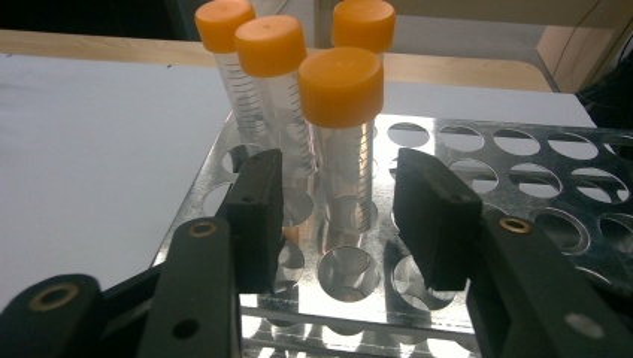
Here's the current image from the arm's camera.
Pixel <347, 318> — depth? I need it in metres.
0.087

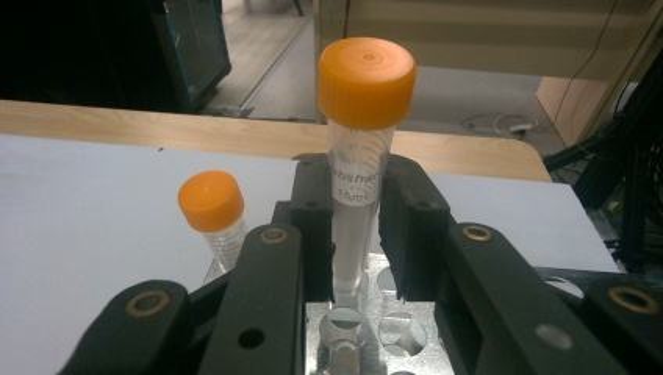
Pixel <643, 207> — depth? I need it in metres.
1.013

